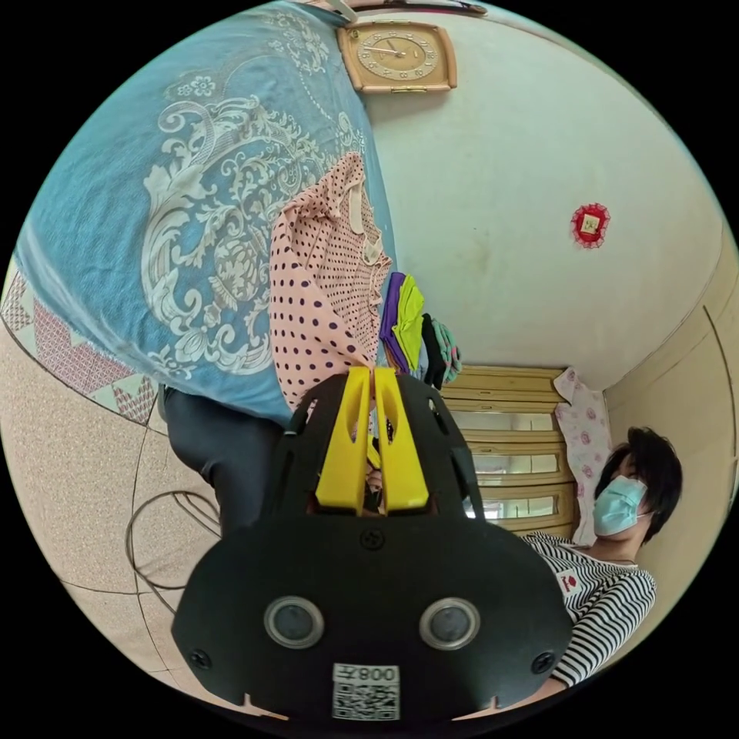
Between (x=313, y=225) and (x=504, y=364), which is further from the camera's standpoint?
(x=504, y=364)

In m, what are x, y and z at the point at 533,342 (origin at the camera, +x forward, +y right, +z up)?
(1.738, 1.557, 0.330)

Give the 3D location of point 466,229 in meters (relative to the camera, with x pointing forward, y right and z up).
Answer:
(0.998, 0.539, 0.836)

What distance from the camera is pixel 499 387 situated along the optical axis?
206.7 centimetres

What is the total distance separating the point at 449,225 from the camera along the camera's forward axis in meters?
1.00

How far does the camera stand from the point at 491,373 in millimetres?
2170

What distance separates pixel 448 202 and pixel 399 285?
541 millimetres

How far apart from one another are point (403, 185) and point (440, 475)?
126.1 cm

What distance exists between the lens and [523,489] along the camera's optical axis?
1605 mm

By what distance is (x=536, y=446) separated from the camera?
1.73 meters

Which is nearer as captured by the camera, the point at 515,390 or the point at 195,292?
the point at 195,292

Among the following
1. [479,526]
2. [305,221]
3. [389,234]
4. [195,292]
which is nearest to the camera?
[479,526]

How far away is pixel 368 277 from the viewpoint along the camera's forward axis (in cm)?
74.2

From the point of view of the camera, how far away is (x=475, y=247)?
3.572 ft

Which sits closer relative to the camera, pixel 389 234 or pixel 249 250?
pixel 249 250

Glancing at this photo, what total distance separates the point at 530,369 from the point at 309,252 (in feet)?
8.46

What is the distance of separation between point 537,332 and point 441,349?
1140mm

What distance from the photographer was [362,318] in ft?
2.29

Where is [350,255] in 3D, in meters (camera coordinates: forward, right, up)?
(0.556, -0.062, 0.341)

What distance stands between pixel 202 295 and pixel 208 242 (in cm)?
6.1

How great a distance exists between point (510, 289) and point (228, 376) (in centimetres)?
170.9

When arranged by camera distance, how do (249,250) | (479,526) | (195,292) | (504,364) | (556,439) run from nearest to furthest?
(479,526), (195,292), (249,250), (556,439), (504,364)

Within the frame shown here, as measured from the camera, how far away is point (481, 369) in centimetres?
222.6
